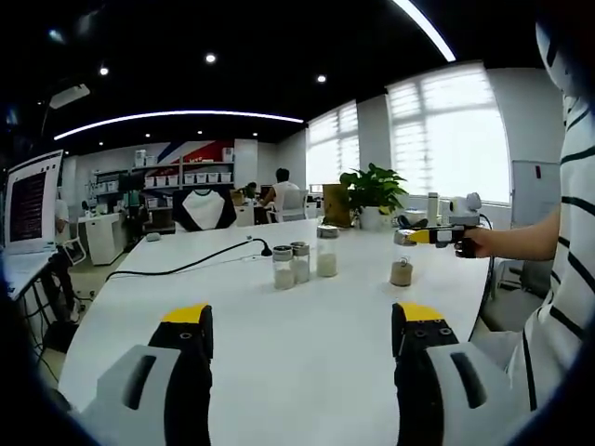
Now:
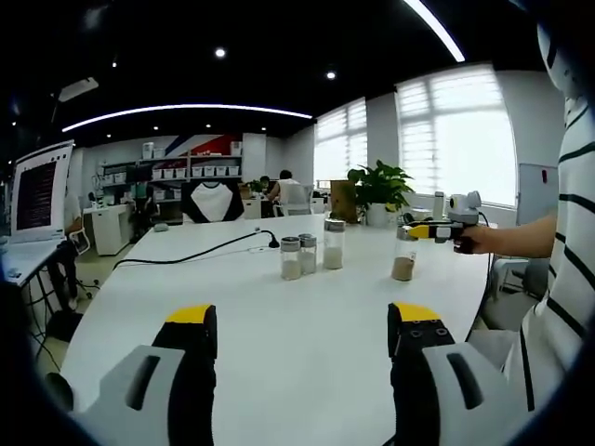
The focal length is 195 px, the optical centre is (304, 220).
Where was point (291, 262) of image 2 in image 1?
[284, 271]
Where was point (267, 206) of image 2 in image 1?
[260, 212]
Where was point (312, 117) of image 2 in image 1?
[304, 121]
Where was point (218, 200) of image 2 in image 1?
[211, 207]
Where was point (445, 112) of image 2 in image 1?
[437, 112]
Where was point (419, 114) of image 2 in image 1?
[411, 115]
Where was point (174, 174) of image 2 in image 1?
[166, 181]
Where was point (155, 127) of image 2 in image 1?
[147, 135]
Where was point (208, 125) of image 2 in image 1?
[200, 132]
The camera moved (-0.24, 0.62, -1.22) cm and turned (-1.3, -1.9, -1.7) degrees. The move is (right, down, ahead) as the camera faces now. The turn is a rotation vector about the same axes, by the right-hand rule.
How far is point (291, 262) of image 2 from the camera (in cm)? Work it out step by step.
In image 1: (284, 271)
Lens distortion: small
Without the rotation = (284, 271) rotated by (1.3, 1.9, 1.7) degrees = (289, 266)
Shift in y = 266 - 262 = 4 px, too small to triangulate
Depth by eye: about 41.5 cm
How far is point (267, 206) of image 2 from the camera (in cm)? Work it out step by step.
In image 1: (260, 212)
Lens distortion: small
Without the rotation = (260, 212) rotated by (1.3, 1.9, 1.7) degrees = (267, 206)
Shift in x = 267 - 267 = 0 px, too small to triangulate
Depth by eye: about 318.0 cm
